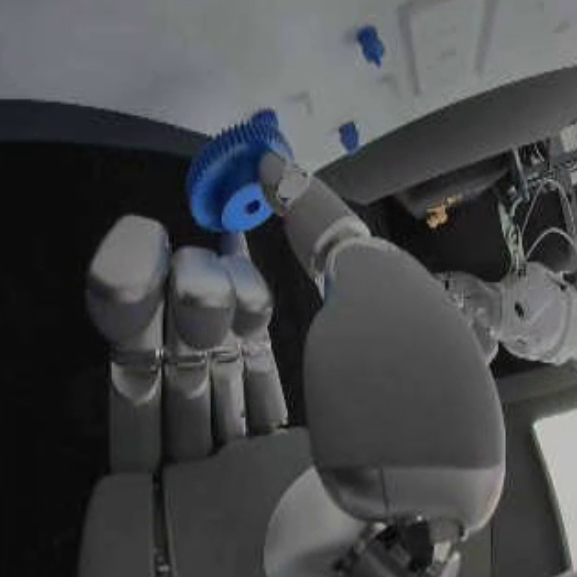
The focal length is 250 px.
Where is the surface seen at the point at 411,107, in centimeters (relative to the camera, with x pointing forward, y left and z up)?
(21.8, -13.1, 15.5)

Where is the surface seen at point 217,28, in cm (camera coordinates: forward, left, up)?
(9.7, 3.7, 10.8)

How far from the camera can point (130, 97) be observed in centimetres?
11.5

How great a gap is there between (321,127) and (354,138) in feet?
0.11

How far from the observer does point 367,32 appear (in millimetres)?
118

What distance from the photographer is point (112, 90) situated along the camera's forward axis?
10.3 centimetres

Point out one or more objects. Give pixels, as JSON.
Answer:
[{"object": "small blue gear", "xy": [235, 178]}]

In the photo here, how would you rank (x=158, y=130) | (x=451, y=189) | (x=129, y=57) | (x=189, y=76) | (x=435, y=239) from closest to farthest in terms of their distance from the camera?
(x=129, y=57) < (x=189, y=76) < (x=158, y=130) < (x=451, y=189) < (x=435, y=239)

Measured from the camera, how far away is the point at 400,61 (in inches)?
5.90

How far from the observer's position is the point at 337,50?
13.4 cm

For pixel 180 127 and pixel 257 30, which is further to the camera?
pixel 180 127

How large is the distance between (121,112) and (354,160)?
0.32 m

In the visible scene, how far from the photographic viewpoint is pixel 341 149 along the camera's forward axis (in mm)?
288

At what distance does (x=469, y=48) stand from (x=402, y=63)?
60 millimetres

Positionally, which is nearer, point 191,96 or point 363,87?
point 191,96

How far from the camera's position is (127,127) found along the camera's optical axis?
14.1 cm

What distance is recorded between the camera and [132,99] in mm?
118

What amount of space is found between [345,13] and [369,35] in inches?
0.82
